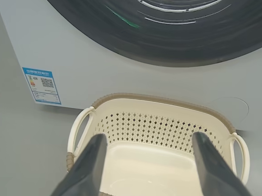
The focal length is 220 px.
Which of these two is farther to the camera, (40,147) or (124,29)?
(40,147)

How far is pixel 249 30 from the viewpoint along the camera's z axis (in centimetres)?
31.3

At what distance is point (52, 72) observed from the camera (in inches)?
18.76

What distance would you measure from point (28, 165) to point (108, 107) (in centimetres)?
21.6

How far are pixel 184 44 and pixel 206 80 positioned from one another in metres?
0.122

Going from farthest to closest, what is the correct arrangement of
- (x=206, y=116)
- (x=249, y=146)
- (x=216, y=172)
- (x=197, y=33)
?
(x=249, y=146), (x=206, y=116), (x=197, y=33), (x=216, y=172)

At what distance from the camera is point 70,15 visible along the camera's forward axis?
351 millimetres

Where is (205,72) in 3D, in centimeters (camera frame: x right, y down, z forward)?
(14.4, -4.9, 42.0)

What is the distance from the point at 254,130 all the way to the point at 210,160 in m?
0.532

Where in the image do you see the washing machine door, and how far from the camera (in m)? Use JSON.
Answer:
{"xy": [181, 40], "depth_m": 0.343}

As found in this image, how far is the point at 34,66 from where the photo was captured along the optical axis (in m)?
0.472

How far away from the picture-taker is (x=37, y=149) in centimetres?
50.0

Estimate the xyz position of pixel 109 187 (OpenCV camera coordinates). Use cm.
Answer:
(-4.2, 18.3, 43.7)

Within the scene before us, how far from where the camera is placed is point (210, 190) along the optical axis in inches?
3.00

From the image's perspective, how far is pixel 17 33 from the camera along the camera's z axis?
42.3 cm

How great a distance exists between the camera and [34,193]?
0.427m

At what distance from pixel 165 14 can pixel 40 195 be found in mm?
399

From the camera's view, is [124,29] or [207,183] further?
[124,29]
